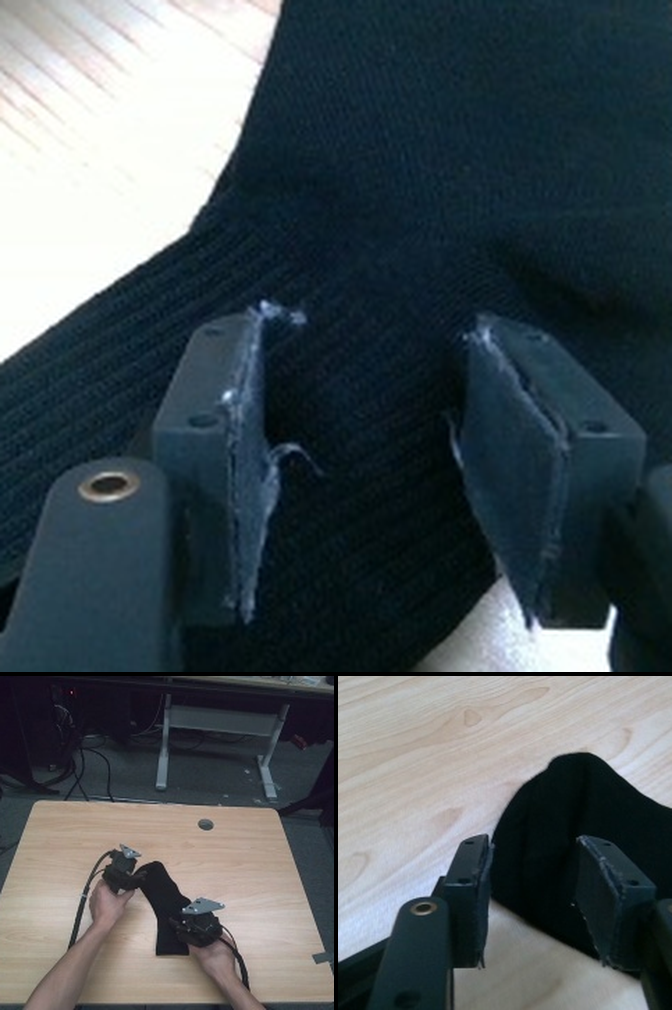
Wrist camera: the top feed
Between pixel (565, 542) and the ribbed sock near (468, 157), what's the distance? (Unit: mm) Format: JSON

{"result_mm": 79}

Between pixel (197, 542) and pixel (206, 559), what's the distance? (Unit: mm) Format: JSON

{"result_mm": 2}

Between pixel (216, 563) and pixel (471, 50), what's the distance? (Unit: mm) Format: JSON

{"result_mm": 119}

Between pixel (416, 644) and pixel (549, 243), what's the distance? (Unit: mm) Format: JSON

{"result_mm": 64}

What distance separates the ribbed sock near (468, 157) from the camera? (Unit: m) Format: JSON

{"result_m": 0.130}

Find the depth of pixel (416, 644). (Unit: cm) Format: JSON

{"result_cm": 8.5}

